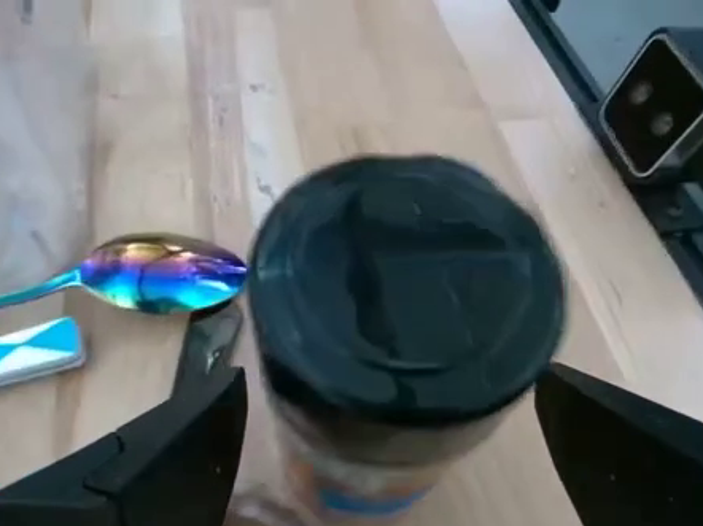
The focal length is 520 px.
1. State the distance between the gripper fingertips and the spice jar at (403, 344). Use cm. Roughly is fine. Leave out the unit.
4
